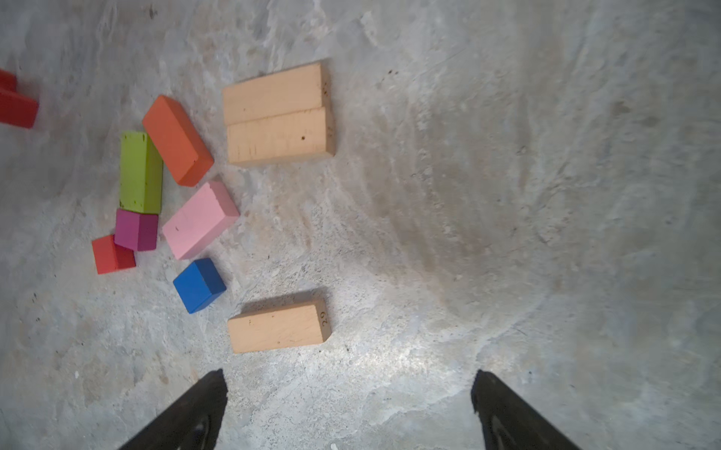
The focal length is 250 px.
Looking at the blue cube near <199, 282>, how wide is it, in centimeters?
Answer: 3 cm, roughly.
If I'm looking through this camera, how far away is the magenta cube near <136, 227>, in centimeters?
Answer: It's 21 cm away.
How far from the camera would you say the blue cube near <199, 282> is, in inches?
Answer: I'd say 8 in.
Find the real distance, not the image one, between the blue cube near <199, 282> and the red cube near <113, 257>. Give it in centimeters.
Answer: Approximately 10 cm.
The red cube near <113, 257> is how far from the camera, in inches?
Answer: That's 9 in.
